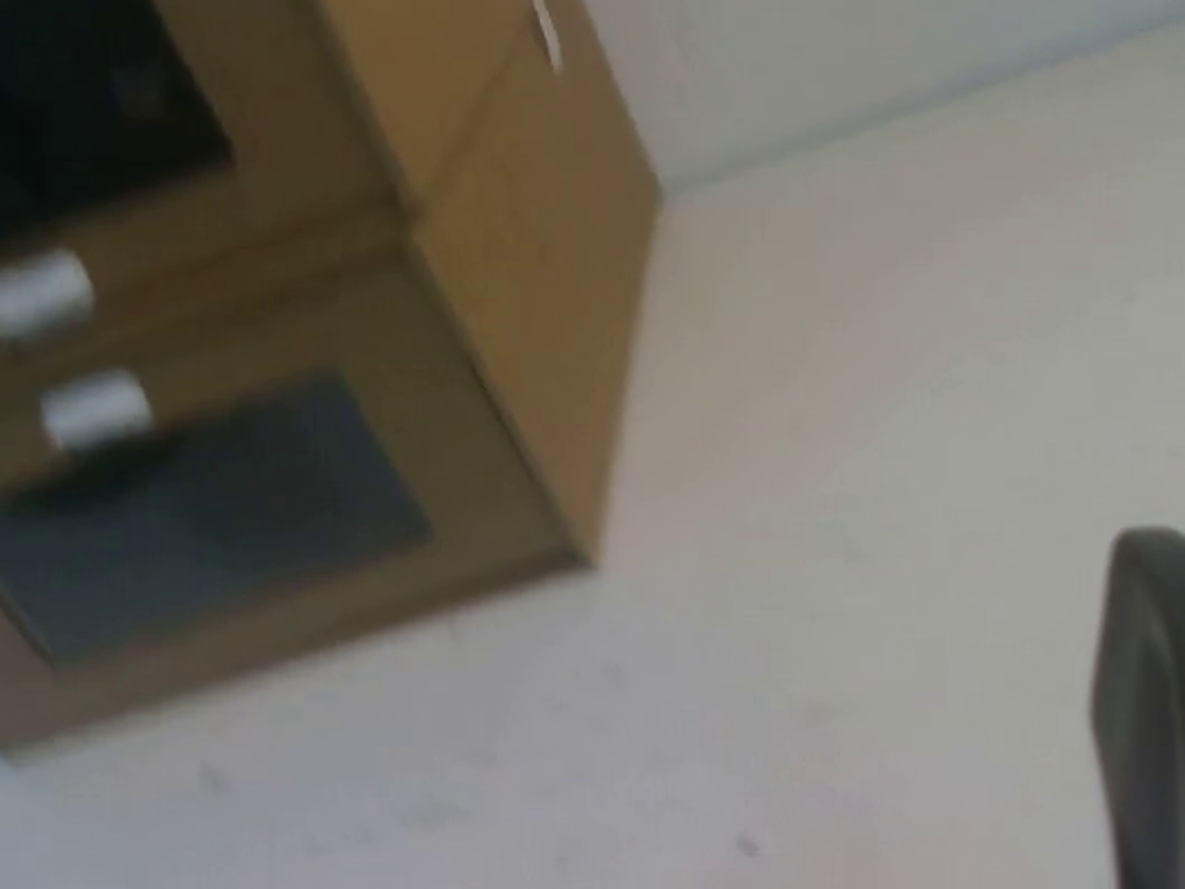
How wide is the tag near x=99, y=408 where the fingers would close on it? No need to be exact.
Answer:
2 centimeters
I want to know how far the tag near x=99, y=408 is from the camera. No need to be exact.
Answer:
45 centimeters
